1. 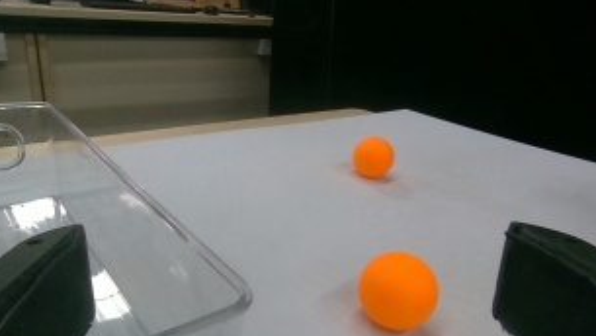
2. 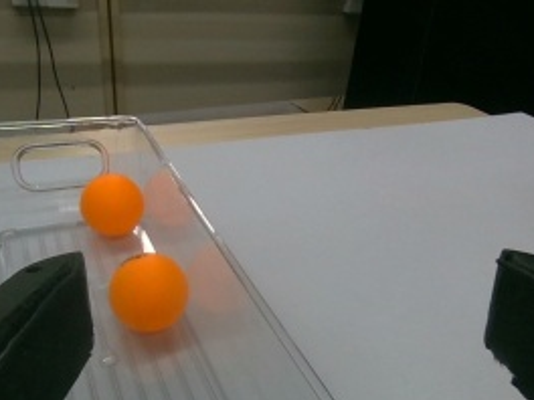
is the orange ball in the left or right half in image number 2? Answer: left
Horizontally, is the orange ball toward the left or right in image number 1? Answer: right
